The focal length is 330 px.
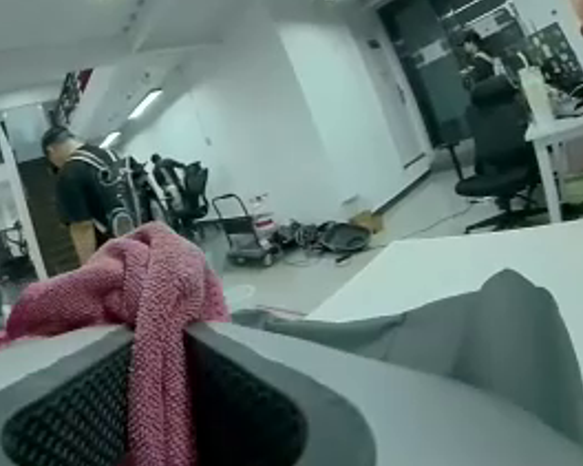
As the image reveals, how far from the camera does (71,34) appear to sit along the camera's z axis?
7.832ft

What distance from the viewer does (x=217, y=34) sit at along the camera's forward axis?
3758mm

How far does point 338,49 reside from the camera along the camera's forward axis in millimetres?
3997

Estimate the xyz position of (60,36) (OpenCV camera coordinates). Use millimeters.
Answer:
(-2135, -1891, 2318)

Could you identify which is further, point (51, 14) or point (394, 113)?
point (394, 113)

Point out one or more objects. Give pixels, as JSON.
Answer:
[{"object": "cloth", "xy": [129, 294]}]

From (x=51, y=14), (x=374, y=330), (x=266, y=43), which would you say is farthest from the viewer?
(x=266, y=43)

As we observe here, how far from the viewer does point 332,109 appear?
146.47 inches

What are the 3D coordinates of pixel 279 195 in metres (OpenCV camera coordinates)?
(-0.137, -0.448, 4.148)

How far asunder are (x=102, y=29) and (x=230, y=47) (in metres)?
1.66

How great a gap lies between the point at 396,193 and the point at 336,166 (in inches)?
45.79

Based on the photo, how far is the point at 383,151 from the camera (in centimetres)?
433.5

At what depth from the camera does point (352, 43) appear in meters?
4.23

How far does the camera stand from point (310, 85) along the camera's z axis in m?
3.52

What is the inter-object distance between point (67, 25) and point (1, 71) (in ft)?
2.64

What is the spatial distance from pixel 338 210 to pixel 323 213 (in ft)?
0.64

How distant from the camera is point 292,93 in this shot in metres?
3.51

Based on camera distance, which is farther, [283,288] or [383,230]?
[383,230]
